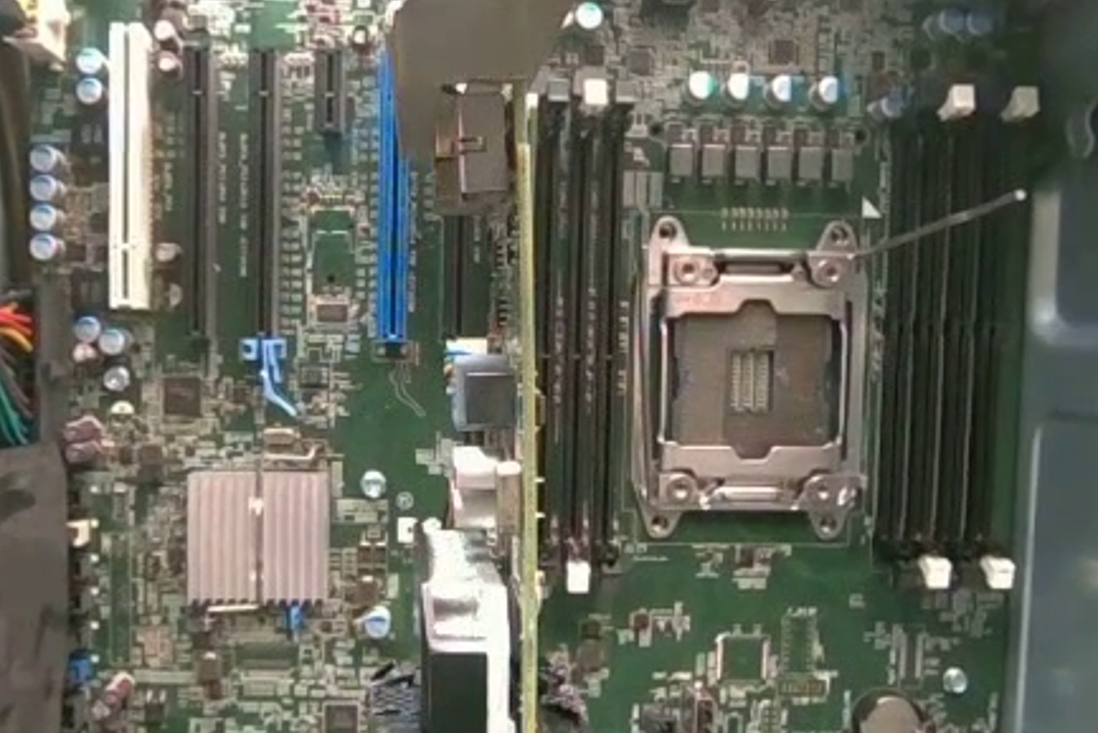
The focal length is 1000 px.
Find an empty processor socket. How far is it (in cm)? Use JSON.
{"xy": [751, 369], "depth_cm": 32.1}
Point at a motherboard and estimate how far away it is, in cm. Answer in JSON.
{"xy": [297, 292], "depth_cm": 31.9}
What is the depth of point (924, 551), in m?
0.321
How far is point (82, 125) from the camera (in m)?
0.313
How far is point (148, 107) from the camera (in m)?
0.308
